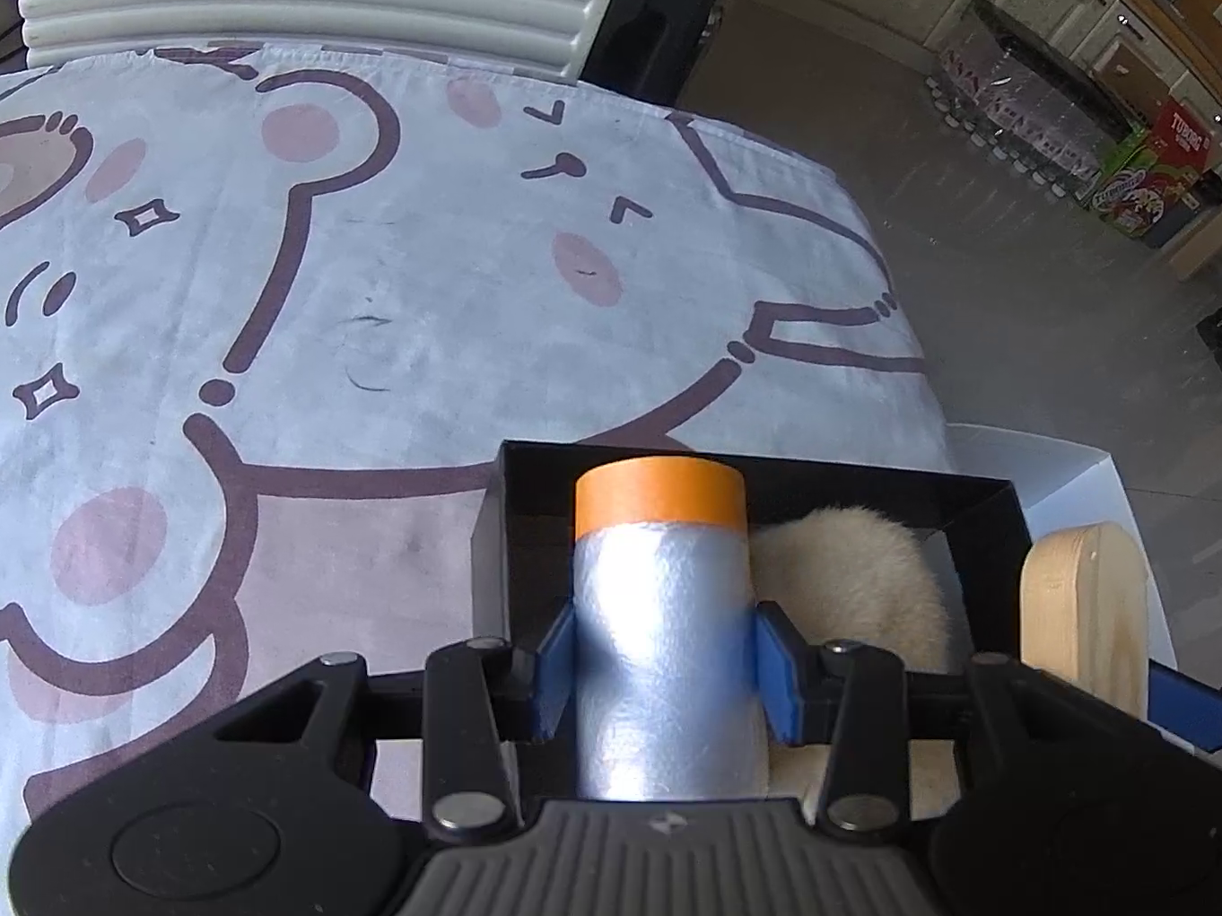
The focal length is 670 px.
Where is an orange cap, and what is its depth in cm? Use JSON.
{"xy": [640, 487], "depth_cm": 14.6}
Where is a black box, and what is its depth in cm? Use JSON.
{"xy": [530, 519], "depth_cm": 21.1}
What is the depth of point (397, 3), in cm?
31.2
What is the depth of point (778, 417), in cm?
31.1
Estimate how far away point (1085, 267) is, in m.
1.080
